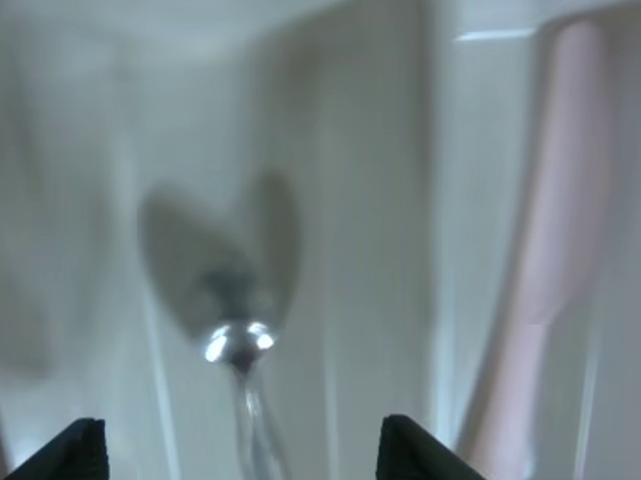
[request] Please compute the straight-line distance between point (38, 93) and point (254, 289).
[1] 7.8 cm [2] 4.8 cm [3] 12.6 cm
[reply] [1]
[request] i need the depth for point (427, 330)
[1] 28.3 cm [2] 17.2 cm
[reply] [2]
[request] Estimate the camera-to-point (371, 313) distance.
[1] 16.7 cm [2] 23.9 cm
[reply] [1]
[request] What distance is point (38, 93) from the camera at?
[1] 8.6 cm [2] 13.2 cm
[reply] [2]
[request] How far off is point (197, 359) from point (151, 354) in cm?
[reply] 1.4 cm
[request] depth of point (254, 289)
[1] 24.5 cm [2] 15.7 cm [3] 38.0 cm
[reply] [2]
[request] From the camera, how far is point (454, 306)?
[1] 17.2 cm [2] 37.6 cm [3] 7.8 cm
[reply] [1]
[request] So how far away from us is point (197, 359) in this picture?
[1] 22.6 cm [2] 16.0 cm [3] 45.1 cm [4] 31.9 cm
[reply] [2]
